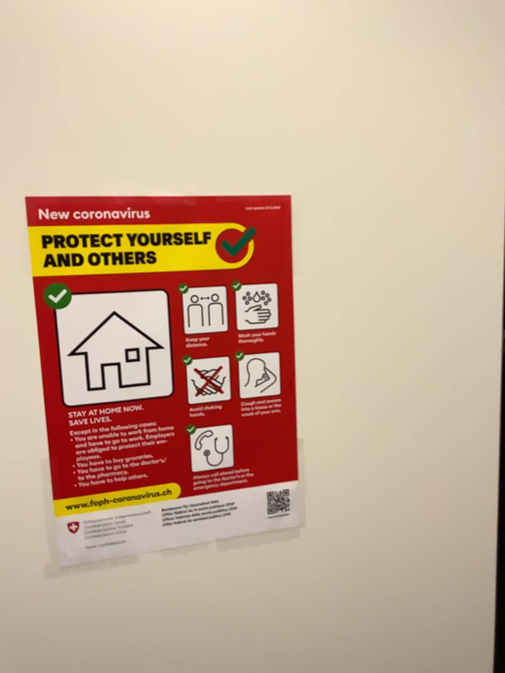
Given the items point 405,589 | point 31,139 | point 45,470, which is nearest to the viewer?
point 31,139

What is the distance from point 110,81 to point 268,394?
1.30ft

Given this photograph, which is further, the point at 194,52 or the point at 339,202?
the point at 339,202

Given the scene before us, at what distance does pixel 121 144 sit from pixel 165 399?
29 centimetres

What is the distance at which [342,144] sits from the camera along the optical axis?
2.21ft

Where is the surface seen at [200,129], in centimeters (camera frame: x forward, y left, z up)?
(63, 6, 23)

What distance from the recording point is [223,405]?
68 cm

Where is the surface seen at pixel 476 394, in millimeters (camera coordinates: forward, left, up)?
(772, -312, -91)

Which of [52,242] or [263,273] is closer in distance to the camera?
[52,242]

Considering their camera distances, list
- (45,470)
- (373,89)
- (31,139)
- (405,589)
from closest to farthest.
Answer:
(31,139)
(45,470)
(373,89)
(405,589)

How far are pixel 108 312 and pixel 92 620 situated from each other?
0.37m

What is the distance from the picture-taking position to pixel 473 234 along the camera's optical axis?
736 mm

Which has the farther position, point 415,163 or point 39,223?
point 415,163

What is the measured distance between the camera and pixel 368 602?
765 millimetres

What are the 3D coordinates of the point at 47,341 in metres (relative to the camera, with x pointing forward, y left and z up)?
(0.61, 0.23, -0.01)

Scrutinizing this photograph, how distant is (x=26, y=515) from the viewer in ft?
2.08

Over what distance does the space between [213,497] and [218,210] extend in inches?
13.7

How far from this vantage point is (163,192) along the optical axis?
2.06 ft

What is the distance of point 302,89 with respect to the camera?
0.65 m

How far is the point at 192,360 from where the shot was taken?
25.9 inches

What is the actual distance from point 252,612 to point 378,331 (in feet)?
1.32

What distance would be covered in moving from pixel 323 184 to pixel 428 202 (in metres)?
0.15

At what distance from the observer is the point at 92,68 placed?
59 cm
